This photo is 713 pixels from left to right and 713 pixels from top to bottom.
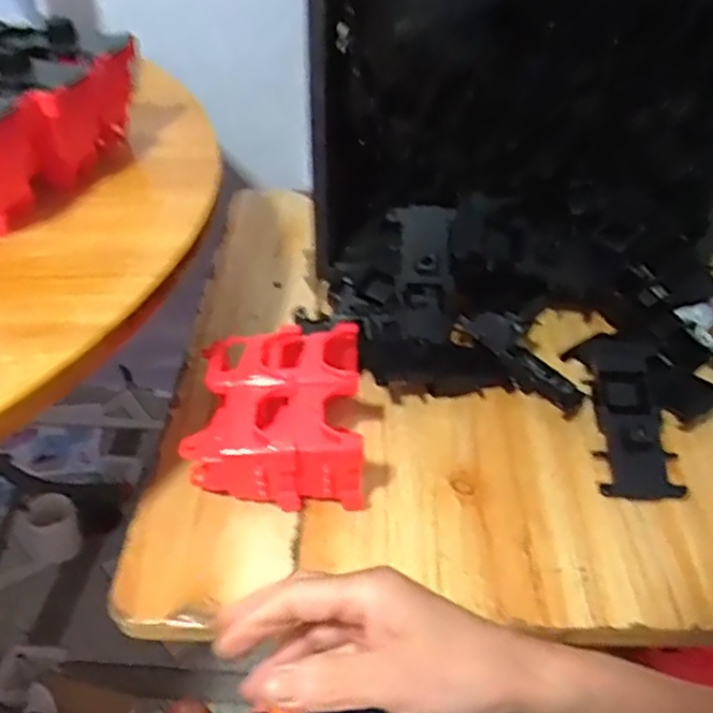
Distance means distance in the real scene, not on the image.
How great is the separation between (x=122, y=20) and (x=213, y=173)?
0.533 meters

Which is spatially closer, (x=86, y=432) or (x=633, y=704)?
(x=633, y=704)

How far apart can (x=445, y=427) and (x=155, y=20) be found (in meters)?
0.742

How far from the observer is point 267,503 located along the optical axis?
534mm

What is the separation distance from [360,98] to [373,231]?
0.147 meters

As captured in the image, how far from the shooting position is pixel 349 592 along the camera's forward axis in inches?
11.85

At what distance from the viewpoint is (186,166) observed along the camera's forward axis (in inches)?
23.74

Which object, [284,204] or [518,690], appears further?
[284,204]

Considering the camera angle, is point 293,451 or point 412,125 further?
point 412,125

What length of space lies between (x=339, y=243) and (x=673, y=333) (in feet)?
1.219

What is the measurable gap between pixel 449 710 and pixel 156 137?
578mm

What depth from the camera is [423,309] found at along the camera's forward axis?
66.6 centimetres

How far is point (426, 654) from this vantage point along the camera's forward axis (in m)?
0.281

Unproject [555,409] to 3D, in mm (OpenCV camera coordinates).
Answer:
(186, 50, 615)

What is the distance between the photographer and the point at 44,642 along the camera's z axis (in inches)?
38.81

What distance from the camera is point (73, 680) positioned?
94.7 cm

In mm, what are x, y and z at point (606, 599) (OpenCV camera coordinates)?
(184, 179, 486)

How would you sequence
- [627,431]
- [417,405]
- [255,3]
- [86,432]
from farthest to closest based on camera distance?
1. [86,432]
2. [255,3]
3. [417,405]
4. [627,431]

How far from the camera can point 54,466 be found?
1.184 m

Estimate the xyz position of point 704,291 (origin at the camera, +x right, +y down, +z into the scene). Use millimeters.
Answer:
(340, -63, 644)

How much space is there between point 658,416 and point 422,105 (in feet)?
1.259

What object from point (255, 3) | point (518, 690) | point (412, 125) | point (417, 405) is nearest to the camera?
point (518, 690)

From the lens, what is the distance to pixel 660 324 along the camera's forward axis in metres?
0.678
